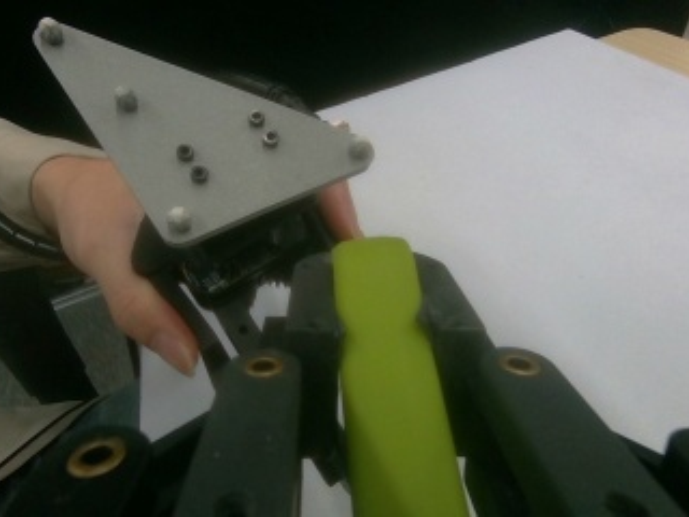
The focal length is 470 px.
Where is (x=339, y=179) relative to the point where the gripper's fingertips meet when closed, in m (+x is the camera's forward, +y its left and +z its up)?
(0.014, 0.006, 0.028)

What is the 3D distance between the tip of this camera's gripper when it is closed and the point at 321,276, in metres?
0.017

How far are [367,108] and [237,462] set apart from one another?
1.533 ft

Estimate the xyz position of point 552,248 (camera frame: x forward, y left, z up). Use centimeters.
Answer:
(31.3, -13.6, 0.6)

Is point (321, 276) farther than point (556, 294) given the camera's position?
No

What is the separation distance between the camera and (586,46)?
501 millimetres

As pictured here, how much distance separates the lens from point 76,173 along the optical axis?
196 mm

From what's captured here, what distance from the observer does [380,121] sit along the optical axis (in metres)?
0.460

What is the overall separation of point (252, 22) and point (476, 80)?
494mm

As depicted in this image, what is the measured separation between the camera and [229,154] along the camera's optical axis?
121 mm

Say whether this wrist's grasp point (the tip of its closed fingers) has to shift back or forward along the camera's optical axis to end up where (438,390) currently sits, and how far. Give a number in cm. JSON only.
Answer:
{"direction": "back", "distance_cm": 3.7}

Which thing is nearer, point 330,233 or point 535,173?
point 330,233

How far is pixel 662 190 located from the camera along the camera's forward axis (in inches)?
13.17

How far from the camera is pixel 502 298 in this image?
290 millimetres

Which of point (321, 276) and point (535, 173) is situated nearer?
point (321, 276)

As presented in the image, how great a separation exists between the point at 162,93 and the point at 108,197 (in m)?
0.072

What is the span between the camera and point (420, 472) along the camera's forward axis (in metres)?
0.067

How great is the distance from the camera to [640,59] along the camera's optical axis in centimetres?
46.3

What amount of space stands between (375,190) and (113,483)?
0.347 meters

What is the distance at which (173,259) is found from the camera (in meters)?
0.160

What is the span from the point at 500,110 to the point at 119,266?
0.384 metres

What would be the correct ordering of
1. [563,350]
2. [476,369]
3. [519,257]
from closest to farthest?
1. [476,369]
2. [563,350]
3. [519,257]

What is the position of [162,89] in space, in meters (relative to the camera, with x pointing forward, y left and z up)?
(0.120, 0.048, 0.044)

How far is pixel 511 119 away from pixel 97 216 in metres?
0.369

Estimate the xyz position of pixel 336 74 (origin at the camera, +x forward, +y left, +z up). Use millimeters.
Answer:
(948, 16, 373)

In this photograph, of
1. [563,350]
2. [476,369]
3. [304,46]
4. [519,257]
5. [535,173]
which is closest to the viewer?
[476,369]

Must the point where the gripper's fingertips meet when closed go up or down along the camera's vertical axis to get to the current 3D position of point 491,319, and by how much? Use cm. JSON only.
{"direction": "down", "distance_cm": 3.0}
